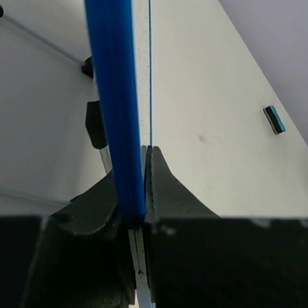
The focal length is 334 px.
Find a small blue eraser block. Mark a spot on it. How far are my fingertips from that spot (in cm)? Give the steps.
Where the fingertips would meet: pixel (145, 154), depth ≈ 14.9 cm
Small blue eraser block: pixel (274, 118), depth ≈ 80.9 cm
Forward = object depth − fingertip depth = 80.9 − 14.9 = 66.0 cm
Right of the fingertips ≈ 29.2 cm
Down from the fingertips ≈ -0.9 cm
Distance = √(forward² + right² + down²) = √(66.0² + 29.2² + (-0.9)²) = 72.2 cm
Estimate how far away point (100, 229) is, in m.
0.060
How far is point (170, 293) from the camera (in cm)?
2.8
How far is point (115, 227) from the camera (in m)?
0.064
